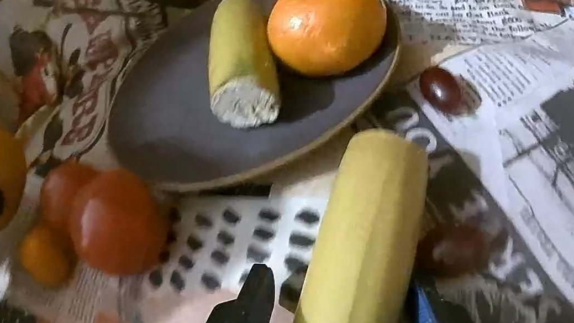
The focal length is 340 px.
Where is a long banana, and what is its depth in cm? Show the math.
Position in the image: (356, 268)
Edges: (304, 280), (403, 309)
Apparent size = √((403 − 304)² + (309 − 280)²) = 103 px
True size ≈ 3.2 cm
Depth = focal length × true size ÷ apparent size = 340 × 3.2 ÷ 103 = 10.6 cm
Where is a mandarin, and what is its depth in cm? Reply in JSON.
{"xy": [328, 25], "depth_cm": 14.8}
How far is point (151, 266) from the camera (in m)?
0.143
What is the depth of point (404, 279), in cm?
10.1
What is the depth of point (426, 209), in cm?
14.0
